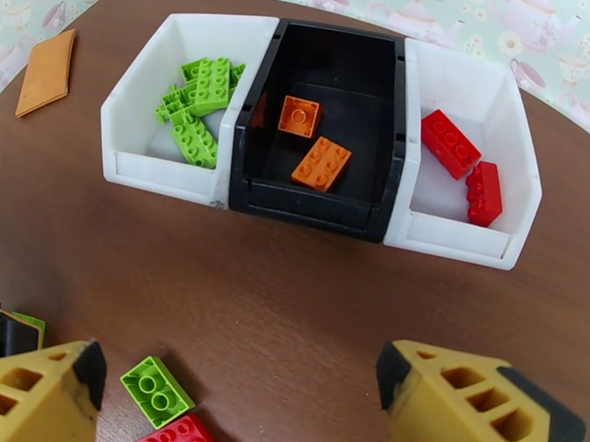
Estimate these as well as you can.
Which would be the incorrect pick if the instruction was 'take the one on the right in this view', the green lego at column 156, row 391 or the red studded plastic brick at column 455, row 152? the green lego
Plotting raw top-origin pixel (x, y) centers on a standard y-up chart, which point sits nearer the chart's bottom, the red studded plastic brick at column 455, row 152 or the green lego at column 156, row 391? the red studded plastic brick
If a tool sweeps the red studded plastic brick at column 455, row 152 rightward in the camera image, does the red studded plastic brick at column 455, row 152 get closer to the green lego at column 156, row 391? no
